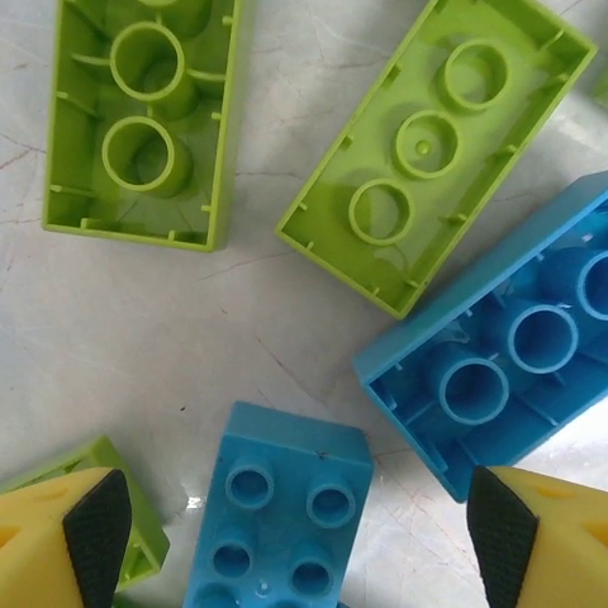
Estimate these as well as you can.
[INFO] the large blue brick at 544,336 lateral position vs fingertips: Right by 5 centimeters.
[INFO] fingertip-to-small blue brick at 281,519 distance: 1 centimeter.
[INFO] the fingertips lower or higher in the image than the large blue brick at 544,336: Lower.
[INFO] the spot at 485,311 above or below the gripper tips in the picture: Above.
